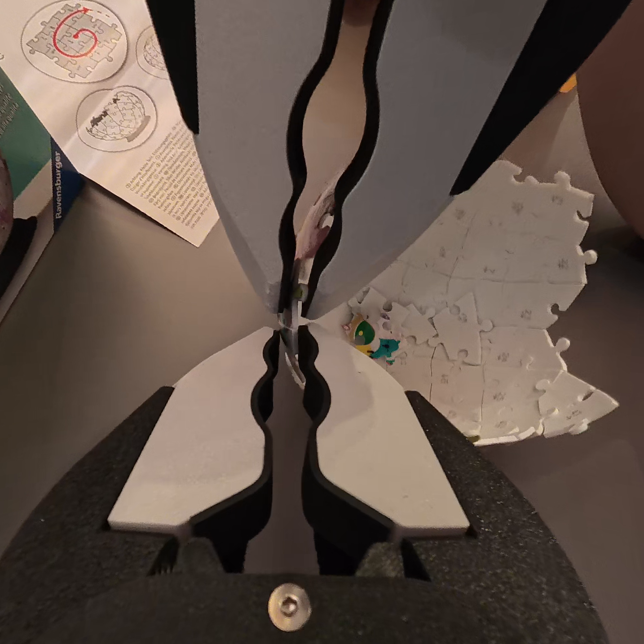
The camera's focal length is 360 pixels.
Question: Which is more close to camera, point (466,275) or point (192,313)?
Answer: Point (466,275)

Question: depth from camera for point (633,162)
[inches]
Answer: 8.6 inches

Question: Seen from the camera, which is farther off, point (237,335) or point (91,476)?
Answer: Point (237,335)

